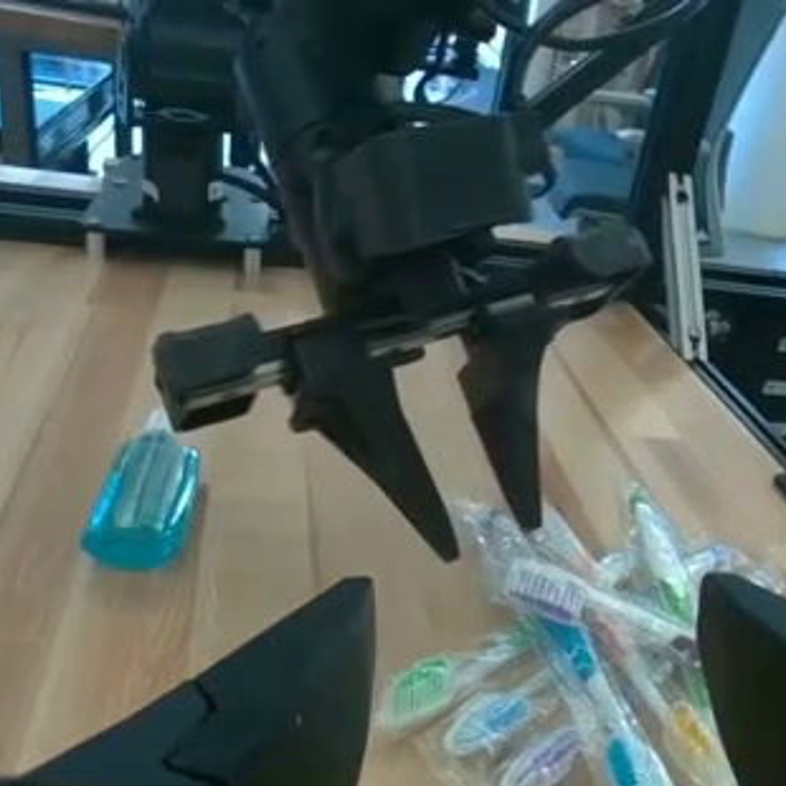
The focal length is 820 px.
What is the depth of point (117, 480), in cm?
33.1
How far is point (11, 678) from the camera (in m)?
0.259
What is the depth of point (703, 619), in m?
0.106
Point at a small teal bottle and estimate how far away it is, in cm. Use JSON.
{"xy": [138, 533], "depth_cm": 30.6}
